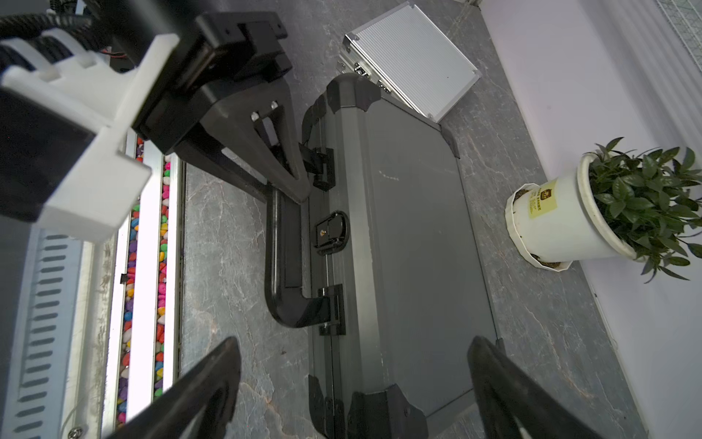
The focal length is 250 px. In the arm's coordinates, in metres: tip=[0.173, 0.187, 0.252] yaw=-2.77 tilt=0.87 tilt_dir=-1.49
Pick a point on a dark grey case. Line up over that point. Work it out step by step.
Dark grey case: pixel (400, 279)
Where the gripper would land: (292, 324)
Error right in the picture ≈ 0.074 m
Error up in the picture ≈ 0.039 m
Picture right, in the arm's axes = (cos(yaw), sin(yaw)) = (cos(-2.77), sin(-2.77)) = (-0.932, -0.363)
Picture up, in the arm's axes = (-sin(yaw), cos(yaw)) = (0.363, -0.932)
Move = error right * picture right + error up * picture up = 0.074 * (-0.932, -0.363) + 0.039 * (0.363, -0.932) = (-0.055, -0.063) m
New position = tip + move = (0.173, 0.187) + (-0.055, -0.063) = (0.118, 0.124) m
Distance to move = sqrt((-0.055)^2 + (-0.063)^2) = 0.084 m
Lined up to begin with (within 0.02 m)? 0.084 >= 0.02, so no
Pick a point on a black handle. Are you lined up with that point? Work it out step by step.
Black handle: pixel (298, 311)
Where the gripper would land: (292, 324)
Error right in the picture ≈ -0.012 m, after correcting for the viewing angle (in raw pixels, the point is right of the landing spot)
Error up in the picture ≈ 0.013 m
Picture right, in the arm's axes = (cos(yaw), sin(yaw)) = (cos(-2.77), sin(-2.77)) = (-0.932, -0.363)
Picture up, in the arm's axes = (-sin(yaw), cos(yaw)) = (0.363, -0.932)
Move = error right * picture right + error up * picture up = -0.012 * (-0.932, -0.363) + 0.013 * (0.363, -0.932) = (0.016, -0.008) m
New position = tip + move = (0.173, 0.187) + (0.016, -0.008) = (0.189, 0.179) m
Distance to move = sqrt(0.016^2 + (-0.008)^2) = 0.018 m
Lined up (within 0.02 m)? 0.018 < 0.02, so yes
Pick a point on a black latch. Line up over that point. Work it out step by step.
Black latch: pixel (332, 233)
Where the gripper would land: (292, 324)
Error right in the picture ≈ 0.013 m
Error up in the picture ≈ 0.071 m
Picture right, in the arm's axes = (cos(yaw), sin(yaw)) = (cos(-2.77), sin(-2.77)) = (-0.932, -0.363)
Picture up, in the arm's axes = (-sin(yaw), cos(yaw)) = (0.363, -0.932)
Move = error right * picture right + error up * picture up = 0.013 * (-0.932, -0.363) + 0.071 * (0.363, -0.932) = (0.014, -0.071) m
New position = tip + move = (0.173, 0.187) + (0.014, -0.071) = (0.187, 0.116) m
Distance to move = sqrt(0.014^2 + (-0.071)^2) = 0.072 m
Lined up to begin with (within 0.02 m)? 0.072 >= 0.02, so no
